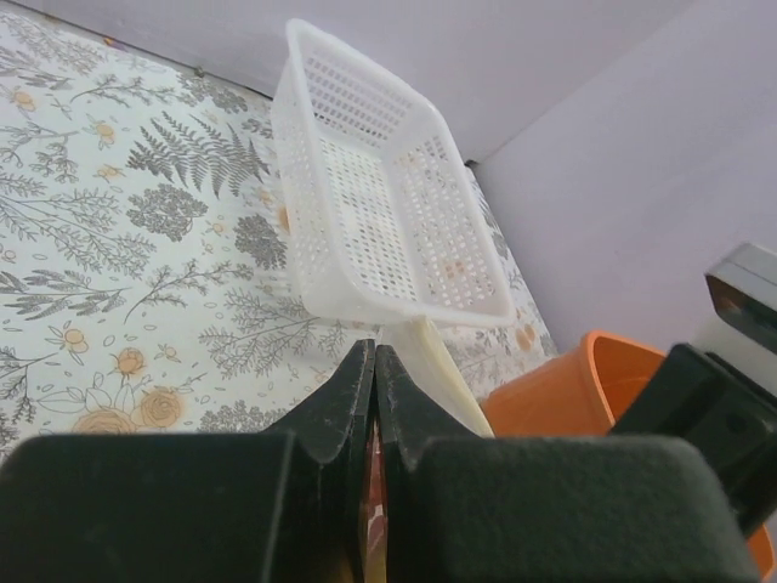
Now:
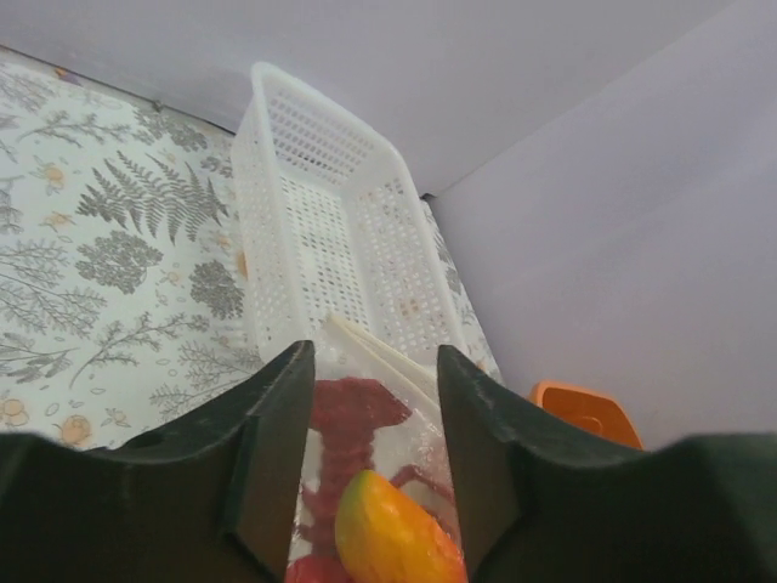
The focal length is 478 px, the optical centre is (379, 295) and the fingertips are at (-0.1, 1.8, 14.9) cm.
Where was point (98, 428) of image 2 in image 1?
[152, 360]
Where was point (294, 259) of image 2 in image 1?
[335, 216]
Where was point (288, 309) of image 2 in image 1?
[330, 262]
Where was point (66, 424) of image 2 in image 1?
[121, 355]
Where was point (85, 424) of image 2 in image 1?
[139, 356]
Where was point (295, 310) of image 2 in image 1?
[338, 264]
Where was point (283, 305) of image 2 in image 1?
[326, 259]
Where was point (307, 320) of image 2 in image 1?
[350, 274]
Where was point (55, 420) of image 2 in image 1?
[111, 351]
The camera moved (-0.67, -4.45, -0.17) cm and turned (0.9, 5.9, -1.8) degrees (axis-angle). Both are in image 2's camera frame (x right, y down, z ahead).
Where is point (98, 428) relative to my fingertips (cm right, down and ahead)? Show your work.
In image 1: (152, 360)
Lens distortion: small
Without the rotation = (152, 360) rotated by (-0.9, -5.9, 1.8) degrees = (86, 363)
Parallax in y = 363 − 428 = -65 px
Pixels from centre = 363 − 295 = 68 px
Depth = (focal length × move down − pixels from centre × move ahead) ÷ parallax = (478 × (-4.45) − 68 × (-0.17)) ÷ (-65) = (-2127.1 − (-11.56)) ÷ (-65) = -2115.54 ÷ (-65) = 32.5 cm
Right of the camera ≈ -19.3 cm
Down from the camera ≈ 9.1 cm
Offset = (right, down, depth) − fingertips = (-19.3, 9.1, 32.5) − (-0.1, 1.8, 14.9) = (-19.2, 7.3, 17.6) cm
Between the fingers? no
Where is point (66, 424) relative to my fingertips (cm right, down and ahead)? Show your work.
In image 1: (121, 355)
Lens distortion: small
Without the rotation = (121, 355) rotated by (-0.9, -5.9, 1.8) degrees = (51, 357)
Parallax in y = 357 − 424 = -67 px
Pixels from centre = 357 − 295 = 62 px
Depth = (focal length × move down − pixels from centre × move ahead) ÷ parallax = (478 × (-4.45) − 62 × (-0.17)) ÷ (-67) = (-2127.1 − (-10.54)) ÷ (-67) = -2116.56 ÷ (-67) = 31.6 cm
Right of the camera ≈ -21.0 cm
Down from the camera ≈ 8.6 cm
Offset = (right, down, depth) − fingertips = (-21.0, 8.6, 31.6) − (-0.1, 1.8, 14.9) = (-20.9, 6.8, 16.7) cm
Between the fingers? no
